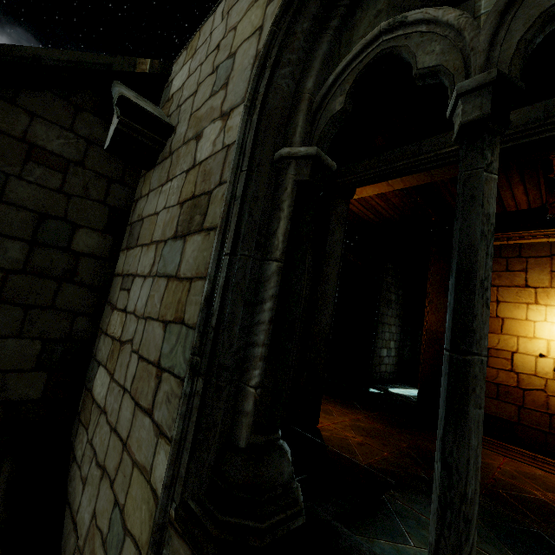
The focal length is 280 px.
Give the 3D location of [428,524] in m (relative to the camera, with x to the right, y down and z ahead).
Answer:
(1.64, 2.67, 3.01)

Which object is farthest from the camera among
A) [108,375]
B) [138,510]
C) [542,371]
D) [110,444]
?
[542,371]

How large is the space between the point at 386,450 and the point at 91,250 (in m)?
5.56

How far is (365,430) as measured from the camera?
18.4 ft

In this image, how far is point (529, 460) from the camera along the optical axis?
5336mm

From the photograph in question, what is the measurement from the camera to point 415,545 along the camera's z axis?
8.69ft

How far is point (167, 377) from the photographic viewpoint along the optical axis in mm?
2012

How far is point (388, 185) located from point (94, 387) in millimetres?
5511

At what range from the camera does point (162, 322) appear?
2.28m

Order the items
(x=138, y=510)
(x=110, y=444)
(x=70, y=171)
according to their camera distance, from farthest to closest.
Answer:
(x=70, y=171) > (x=110, y=444) > (x=138, y=510)

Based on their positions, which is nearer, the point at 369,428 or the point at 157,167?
the point at 157,167

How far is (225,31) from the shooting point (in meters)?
2.87

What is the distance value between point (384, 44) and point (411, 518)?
4.36m

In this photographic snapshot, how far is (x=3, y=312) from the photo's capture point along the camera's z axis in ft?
9.90

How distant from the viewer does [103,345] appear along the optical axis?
334 centimetres

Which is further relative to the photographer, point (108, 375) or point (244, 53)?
point (108, 375)

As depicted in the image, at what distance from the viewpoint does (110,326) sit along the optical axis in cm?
329

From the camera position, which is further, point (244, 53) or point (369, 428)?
point (369, 428)

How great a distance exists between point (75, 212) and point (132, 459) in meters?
2.93

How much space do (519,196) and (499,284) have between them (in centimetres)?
196

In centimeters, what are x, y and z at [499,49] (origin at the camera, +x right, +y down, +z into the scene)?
(94, -97, 118)

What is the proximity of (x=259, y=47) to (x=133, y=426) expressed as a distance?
320 centimetres

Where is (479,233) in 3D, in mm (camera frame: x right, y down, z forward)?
(783, -169, 1073)
